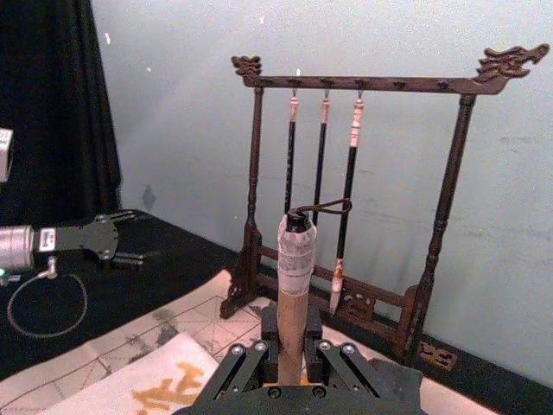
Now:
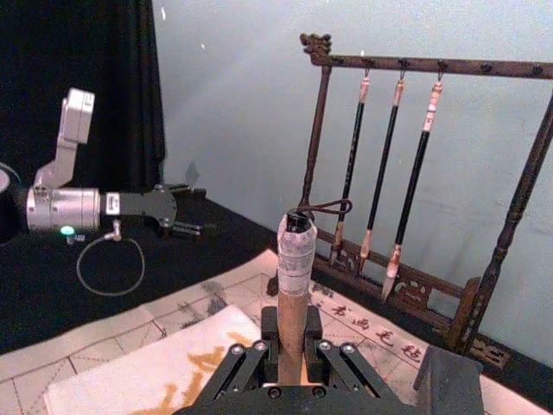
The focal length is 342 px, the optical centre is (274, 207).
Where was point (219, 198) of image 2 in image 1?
[176, 220]
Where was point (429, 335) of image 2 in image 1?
[378, 345]
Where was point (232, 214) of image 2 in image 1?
[189, 236]
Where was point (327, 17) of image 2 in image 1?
[258, 41]
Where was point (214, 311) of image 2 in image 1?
[164, 341]
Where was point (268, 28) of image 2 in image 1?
[204, 52]
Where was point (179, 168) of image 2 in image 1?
[135, 192]
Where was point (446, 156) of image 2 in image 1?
[375, 168]
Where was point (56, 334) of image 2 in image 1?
out of view
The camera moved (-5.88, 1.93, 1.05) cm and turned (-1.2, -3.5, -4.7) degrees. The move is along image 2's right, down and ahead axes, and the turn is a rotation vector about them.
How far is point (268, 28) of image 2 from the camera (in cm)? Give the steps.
In image 1: (204, 52)
Lens distortion: small
With the camera's turn undone = (204, 52) rotated by (1.2, 3.5, 4.7) degrees = (238, 40)
Disparity in x = 238 − 268 = -30 px
Pixels from centre = 238 − 274 = -36 px
Depth = (focal length × move right − pixels from centre × move ahead) ÷ disparity = (342 × (-5.88) − (-36) × 1.05) ÷ (-30) = (-2010.96 − (-37.8)) ÷ (-30) = -1973.16 ÷ (-30) = 65.8 cm
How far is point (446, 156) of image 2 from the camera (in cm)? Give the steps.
In image 1: (375, 168)
Lens distortion: small
With the camera's turn undone = (375, 168) rotated by (1.2, 3.5, 4.7) degrees = (402, 169)
Disparity in x = 402 − 446 = -44 px
Pixels from centre = 402 − 274 = 128 px
Depth = (focal length × move right − pixels from centre × move ahead) ÷ disparity = (342 × (-5.88) − 128 × 1.05) ÷ (-44) = (-2010.96 − 134.4) ÷ (-44) = -2145.36 ÷ (-44) = 48.8 cm
